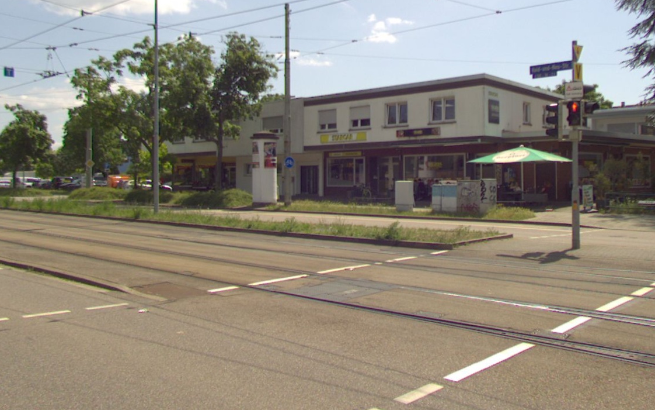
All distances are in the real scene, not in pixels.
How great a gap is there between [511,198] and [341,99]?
13.9 metres

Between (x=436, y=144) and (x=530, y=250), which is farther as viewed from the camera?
(x=436, y=144)

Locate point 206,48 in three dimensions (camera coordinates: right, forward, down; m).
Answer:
(-7.59, 36.19, -9.56)

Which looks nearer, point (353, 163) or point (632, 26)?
point (632, 26)

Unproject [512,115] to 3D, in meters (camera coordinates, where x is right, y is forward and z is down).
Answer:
(10.72, 33.08, -5.04)

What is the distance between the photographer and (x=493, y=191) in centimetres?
2443

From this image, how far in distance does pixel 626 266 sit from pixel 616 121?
4216 centimetres

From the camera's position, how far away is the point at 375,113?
117 ft

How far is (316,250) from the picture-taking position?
42.1ft

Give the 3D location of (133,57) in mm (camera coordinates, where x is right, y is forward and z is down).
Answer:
(-13596, 40731, -10044)

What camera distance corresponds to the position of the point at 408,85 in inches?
1336

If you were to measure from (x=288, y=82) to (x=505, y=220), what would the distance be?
1448cm

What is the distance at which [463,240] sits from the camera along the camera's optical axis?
1328 cm

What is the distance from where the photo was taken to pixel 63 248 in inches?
533

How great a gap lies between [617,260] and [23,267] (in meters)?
10.8

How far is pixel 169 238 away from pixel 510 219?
13258 millimetres

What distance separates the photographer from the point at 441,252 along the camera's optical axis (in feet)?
40.3

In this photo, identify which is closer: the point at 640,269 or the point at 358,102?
the point at 640,269

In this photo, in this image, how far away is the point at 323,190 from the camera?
41.9 meters

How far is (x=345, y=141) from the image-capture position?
37613mm

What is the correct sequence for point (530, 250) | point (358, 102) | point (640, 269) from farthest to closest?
point (358, 102) → point (530, 250) → point (640, 269)

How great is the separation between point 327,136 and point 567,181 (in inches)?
600

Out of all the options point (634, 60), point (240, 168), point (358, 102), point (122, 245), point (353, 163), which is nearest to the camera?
point (122, 245)
